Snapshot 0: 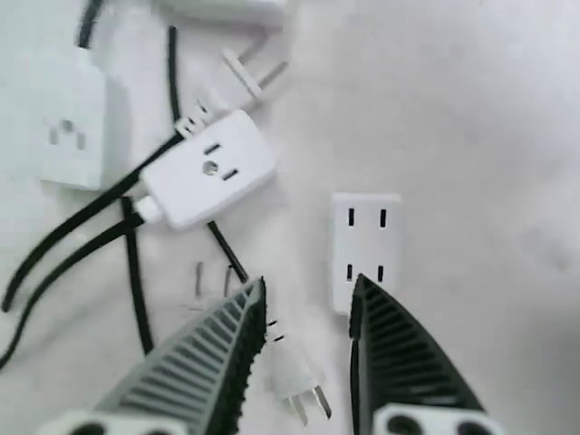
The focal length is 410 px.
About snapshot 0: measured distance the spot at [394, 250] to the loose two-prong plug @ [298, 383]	0.076 metres
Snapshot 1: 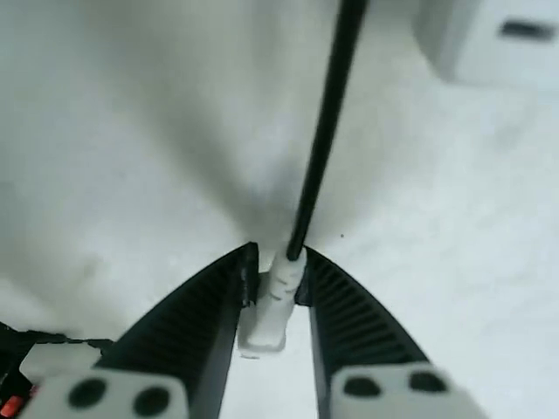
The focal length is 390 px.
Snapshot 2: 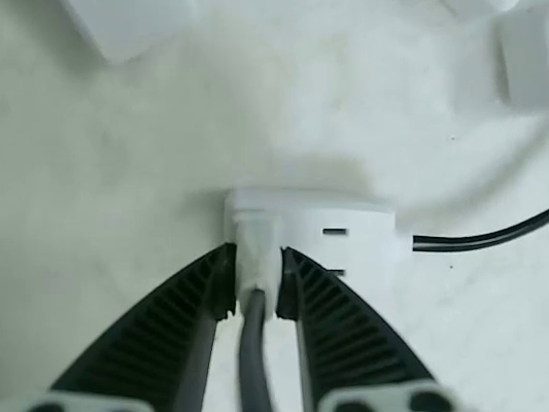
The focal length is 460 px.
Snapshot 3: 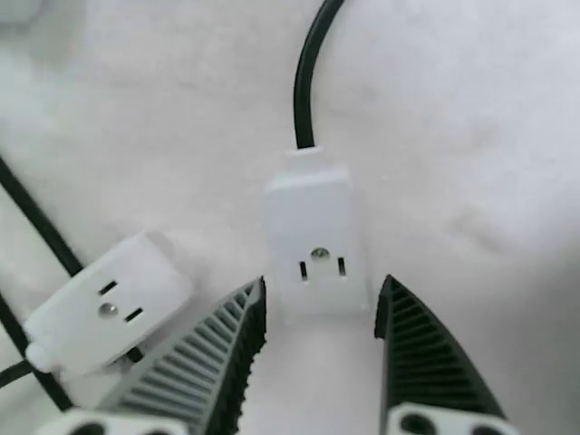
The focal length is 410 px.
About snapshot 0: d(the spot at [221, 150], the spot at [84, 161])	0.066 metres
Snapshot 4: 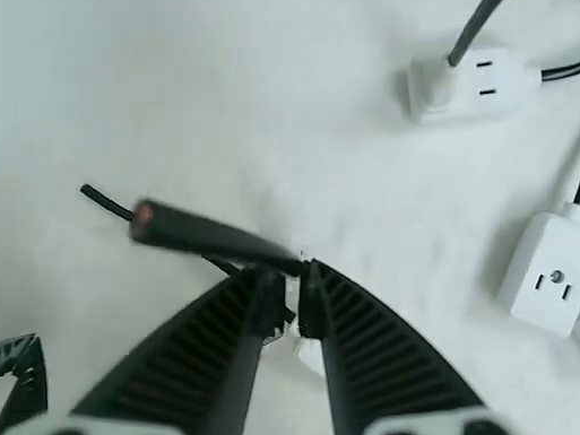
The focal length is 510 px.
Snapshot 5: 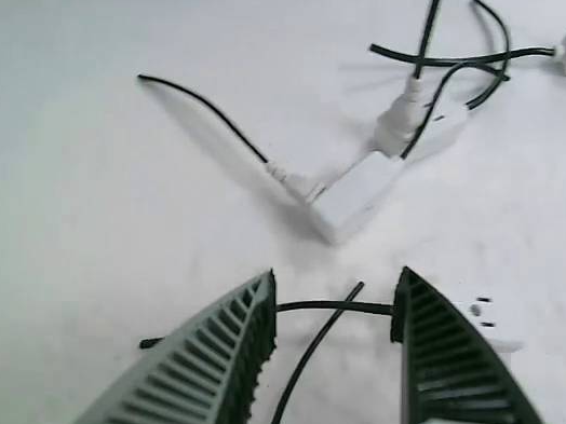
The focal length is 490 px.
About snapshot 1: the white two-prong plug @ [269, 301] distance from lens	0.123 metres
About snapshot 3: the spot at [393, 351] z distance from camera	0.096 metres
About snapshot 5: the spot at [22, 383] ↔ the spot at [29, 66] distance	0.223 metres
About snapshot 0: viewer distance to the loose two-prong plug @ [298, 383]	0.187 metres
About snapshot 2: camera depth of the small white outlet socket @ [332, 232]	0.160 metres
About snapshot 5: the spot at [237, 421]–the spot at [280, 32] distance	0.310 metres
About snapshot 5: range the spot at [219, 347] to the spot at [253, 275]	0.159 metres
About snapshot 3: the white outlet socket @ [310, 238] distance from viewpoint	0.147 metres
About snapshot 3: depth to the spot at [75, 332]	0.134 metres
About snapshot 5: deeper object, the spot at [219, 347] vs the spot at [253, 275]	the spot at [253, 275]
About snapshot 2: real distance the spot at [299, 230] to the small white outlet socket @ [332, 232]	0.012 metres
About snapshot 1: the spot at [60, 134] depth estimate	0.119 metres
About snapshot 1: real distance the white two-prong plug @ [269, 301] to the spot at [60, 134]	0.081 metres
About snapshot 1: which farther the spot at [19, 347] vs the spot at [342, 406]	the spot at [19, 347]
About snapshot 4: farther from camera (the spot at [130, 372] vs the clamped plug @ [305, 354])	the clamped plug @ [305, 354]
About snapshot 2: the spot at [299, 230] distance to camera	0.157 metres
